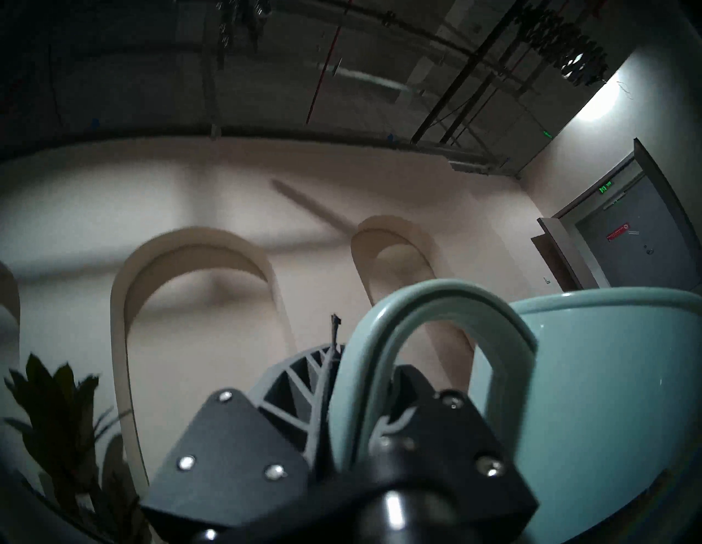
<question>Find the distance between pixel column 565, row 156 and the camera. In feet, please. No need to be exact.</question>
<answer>10ft.</answer>
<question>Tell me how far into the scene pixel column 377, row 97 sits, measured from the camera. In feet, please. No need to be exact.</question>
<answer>9ft.</answer>
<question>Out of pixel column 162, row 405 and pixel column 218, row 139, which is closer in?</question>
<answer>Pixel column 162, row 405.</answer>
